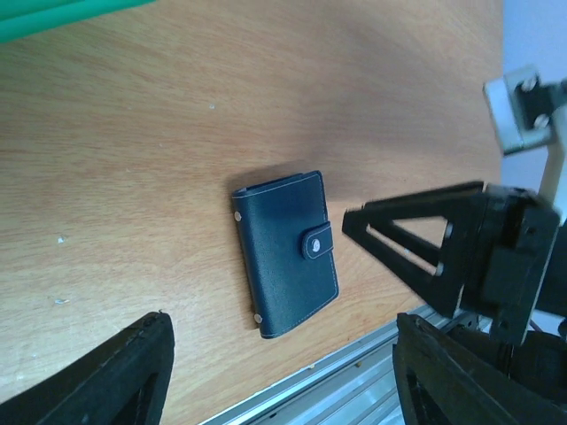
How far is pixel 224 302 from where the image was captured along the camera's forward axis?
0.229 metres

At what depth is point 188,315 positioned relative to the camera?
0.211 m

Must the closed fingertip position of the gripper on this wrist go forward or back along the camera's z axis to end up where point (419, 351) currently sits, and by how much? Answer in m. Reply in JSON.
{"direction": "back", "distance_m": 0.019}

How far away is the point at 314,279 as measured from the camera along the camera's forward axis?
260mm

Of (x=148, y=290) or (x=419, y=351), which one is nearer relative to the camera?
(x=419, y=351)

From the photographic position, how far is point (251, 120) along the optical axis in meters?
0.240

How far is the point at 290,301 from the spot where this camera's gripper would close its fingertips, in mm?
152

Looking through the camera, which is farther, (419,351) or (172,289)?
(172,289)

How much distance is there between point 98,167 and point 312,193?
0.142m

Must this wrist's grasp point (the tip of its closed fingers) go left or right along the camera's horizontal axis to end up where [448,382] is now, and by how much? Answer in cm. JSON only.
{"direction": "right", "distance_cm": 3.1}

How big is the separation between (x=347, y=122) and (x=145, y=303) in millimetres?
227

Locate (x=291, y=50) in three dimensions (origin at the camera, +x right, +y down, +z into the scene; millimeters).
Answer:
(9, -123, 265)

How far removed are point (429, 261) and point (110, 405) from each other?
0.213 metres

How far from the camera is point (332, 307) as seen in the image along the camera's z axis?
1.017 feet

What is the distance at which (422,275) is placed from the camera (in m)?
0.186

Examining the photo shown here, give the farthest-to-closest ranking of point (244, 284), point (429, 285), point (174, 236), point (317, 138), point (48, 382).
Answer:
point (317, 138), point (244, 284), point (174, 236), point (429, 285), point (48, 382)

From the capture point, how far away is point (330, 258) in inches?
10.73

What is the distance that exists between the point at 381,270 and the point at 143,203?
26.1cm

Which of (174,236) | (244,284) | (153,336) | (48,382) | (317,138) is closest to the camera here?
(48,382)

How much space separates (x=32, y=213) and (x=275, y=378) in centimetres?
19.9

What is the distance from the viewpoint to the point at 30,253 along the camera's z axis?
15.5cm

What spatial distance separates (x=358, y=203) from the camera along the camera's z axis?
0.332m

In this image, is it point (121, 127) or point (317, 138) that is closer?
point (121, 127)

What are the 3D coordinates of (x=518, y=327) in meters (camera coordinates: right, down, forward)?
(0.107, 0.052, 0.154)

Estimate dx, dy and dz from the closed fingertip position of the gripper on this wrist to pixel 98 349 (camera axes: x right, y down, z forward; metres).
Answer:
(-0.038, -0.005, -0.024)

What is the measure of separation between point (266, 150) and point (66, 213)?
133 millimetres

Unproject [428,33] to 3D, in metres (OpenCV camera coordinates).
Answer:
(0.184, -0.220, 0.428)
